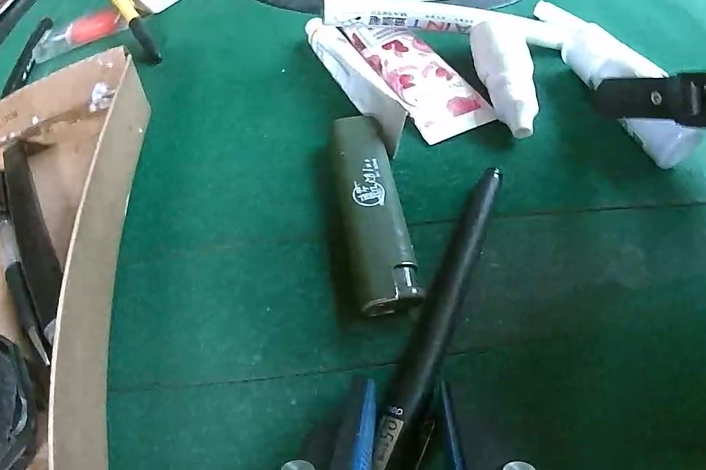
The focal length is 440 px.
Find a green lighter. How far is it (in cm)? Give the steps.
Pixel: (383, 263)
Edges: (343, 220), (401, 207)
Size in pixels = sqrt((401 - 343)**2 + (220 - 207)**2) = 59 px
Physical size ~ 1.9 cm
Depth = focal length * physical size / size in pixels = 440 * 1.9 / 59 = 14.2 cm
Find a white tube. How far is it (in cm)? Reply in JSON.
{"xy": [340, 9], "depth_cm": 15.8}
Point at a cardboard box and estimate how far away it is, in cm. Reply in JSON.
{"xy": [91, 110], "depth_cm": 15.7}
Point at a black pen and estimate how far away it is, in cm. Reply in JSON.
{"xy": [399, 443], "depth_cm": 11.9}
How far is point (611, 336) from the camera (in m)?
0.137
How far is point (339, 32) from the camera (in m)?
0.177
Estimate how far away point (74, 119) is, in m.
0.157
